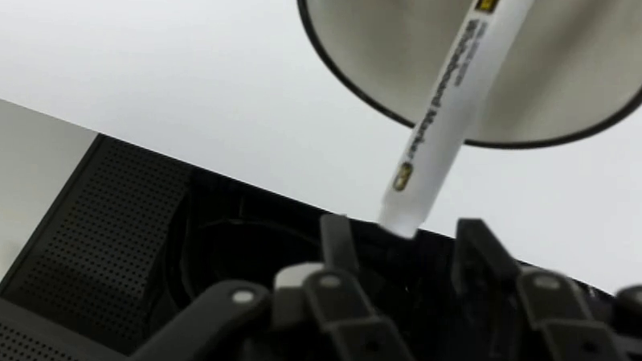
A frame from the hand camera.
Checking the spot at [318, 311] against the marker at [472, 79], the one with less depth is the spot at [318, 311].
